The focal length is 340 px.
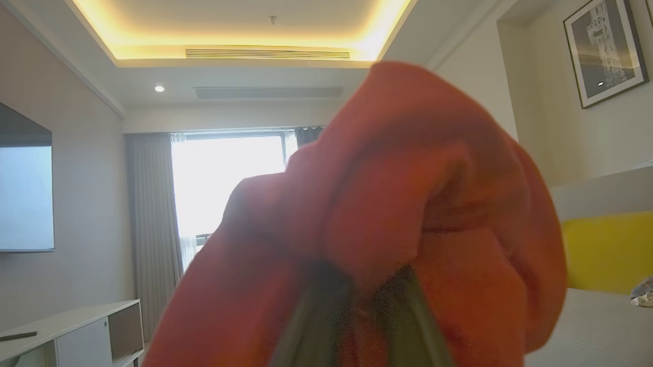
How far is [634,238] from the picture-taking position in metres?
1.203

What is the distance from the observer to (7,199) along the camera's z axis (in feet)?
5.454

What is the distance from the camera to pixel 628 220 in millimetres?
1248

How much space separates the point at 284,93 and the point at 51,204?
210.5 cm

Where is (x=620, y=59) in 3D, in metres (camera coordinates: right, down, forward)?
(1.654, -0.708, 1.720)

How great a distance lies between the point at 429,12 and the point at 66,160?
2701 millimetres

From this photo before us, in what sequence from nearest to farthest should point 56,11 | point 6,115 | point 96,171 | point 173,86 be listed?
point 6,115 → point 56,11 → point 96,171 → point 173,86

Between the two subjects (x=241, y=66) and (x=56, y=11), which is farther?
(x=241, y=66)

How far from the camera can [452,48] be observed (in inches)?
115.70

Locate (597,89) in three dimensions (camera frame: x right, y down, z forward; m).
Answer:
(1.630, -0.573, 1.870)

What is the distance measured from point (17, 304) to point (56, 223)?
1.866ft

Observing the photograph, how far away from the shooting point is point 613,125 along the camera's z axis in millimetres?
1801

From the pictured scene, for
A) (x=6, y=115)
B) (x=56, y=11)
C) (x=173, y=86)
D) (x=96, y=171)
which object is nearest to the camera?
(x=6, y=115)

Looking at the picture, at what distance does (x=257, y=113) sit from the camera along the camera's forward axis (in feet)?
11.875

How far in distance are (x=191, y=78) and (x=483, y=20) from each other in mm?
2472

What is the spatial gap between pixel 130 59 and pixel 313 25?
140.4 centimetres

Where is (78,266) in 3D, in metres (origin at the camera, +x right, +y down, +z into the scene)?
(-1.599, 0.543, 2.388)

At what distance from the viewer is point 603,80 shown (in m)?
1.831

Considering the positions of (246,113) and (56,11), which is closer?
(56,11)

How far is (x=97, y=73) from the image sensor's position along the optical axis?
2.909m

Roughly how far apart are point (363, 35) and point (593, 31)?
1681mm

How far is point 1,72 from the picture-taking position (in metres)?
1.892

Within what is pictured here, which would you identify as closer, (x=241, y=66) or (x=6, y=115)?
(x=6, y=115)
